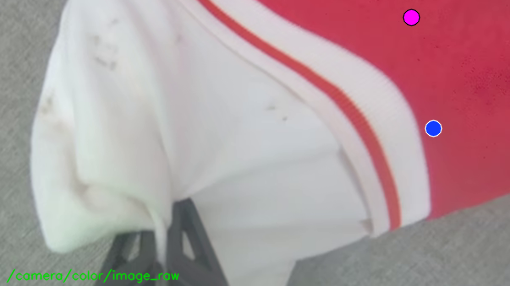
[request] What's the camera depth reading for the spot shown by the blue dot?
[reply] 15.6 centimetres
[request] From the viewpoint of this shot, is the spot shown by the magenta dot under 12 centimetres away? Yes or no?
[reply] no
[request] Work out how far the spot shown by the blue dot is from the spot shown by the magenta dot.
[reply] 4.2 centimetres
